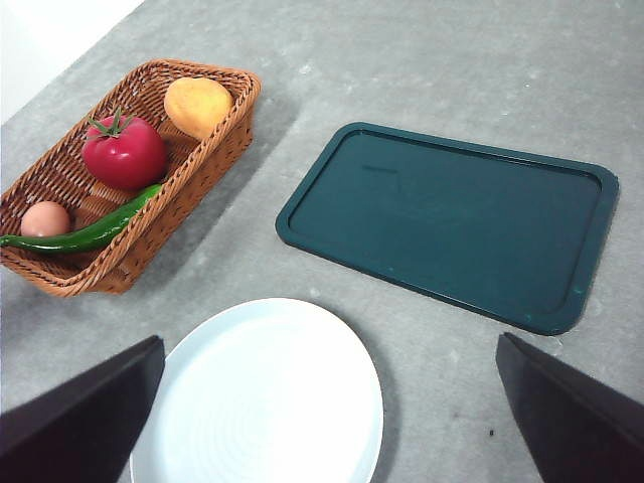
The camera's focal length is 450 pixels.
hand lateral shift for the pepper @ (86, 234):
left 23.5 centimeters
the pepper @ (86, 234) z distance from camera:
44.0 centimeters
